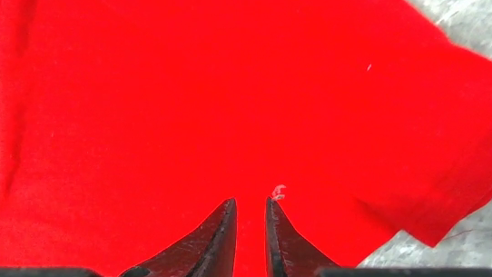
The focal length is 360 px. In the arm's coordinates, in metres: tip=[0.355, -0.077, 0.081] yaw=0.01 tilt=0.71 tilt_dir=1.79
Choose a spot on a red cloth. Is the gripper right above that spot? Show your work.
Red cloth: at (147, 86)
Going straight down, the gripper lands at: (274, 174)
Offset right in the picture: about -0.079 m
Offset up in the picture: about 0.053 m
Picture right, in the arm's axes = (cos(yaw), sin(yaw)) = (cos(0.01), sin(0.01)) = (1.000, 0.010)
Picture up, in the arm's axes = (-sin(yaw), cos(yaw)) = (-0.010, 1.000)
Move = offset right * picture right + offset up * picture up = -0.079 * (1.000, 0.010) + 0.053 * (-0.010, 1.000) = (-0.080, 0.052) m
Target = tip + move = (0.355, -0.077) + (-0.080, 0.052) = (0.275, -0.025) m
Length of the move = sqrt((-0.080)^2 + 0.052^2) = 0.095 m
Lined up (within 0.02 m)? 0.095 >= 0.02, so no
